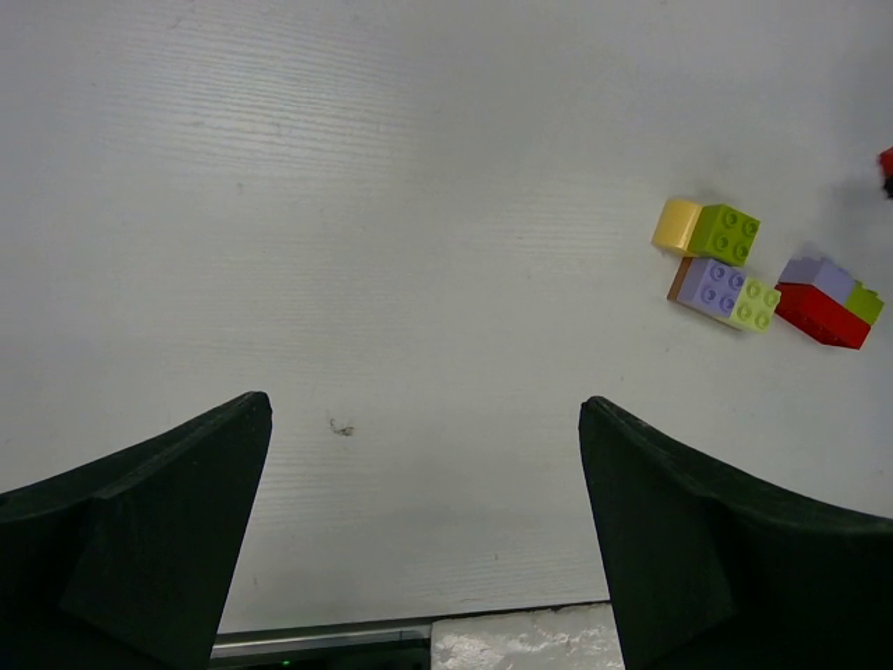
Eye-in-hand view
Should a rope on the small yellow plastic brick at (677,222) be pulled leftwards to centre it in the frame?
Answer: yes
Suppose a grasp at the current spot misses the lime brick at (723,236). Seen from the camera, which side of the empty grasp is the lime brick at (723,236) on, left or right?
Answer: right
